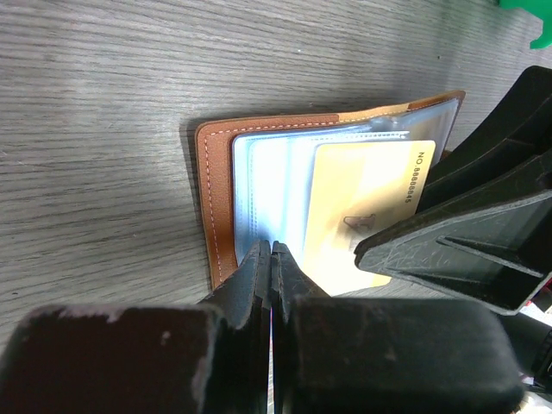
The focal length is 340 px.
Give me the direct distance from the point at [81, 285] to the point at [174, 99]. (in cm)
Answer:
That's roughly 7.1 cm.
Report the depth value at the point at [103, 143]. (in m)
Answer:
I'd estimate 0.107 m.
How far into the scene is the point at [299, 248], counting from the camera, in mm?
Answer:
It's roughly 157 mm from the lens.
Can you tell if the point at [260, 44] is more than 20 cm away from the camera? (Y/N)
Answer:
N
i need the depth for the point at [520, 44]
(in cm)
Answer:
26.7 cm.
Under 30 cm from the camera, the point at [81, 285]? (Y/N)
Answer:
Y
